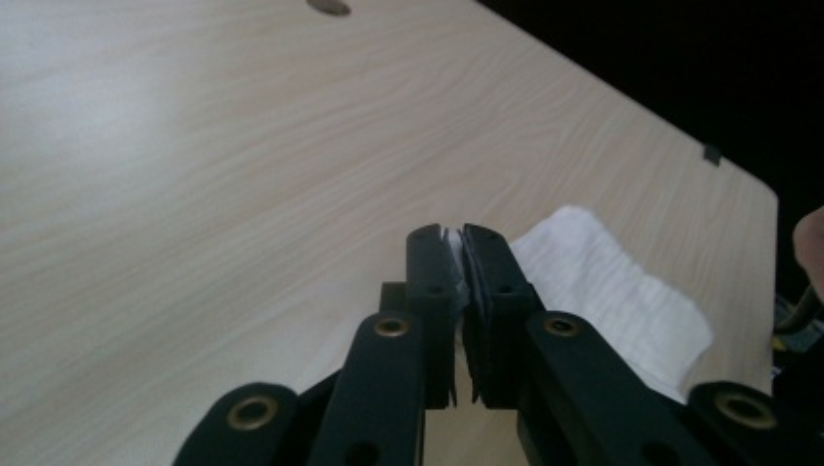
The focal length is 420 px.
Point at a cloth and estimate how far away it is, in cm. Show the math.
Pixel: (636, 321)
Edge pixels: (534, 230), (691, 368)
Span in pixels = √((691 − 534)² + (368 − 230)²) = 209 px
Actual span ≈ 13.6 cm
Distance from the camera = focal length × actual span ÷ span in pixels = 420 × 13.6 ÷ 209 = 27.3 cm
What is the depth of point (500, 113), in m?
0.419
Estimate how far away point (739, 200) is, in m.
0.457
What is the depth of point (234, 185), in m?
0.260
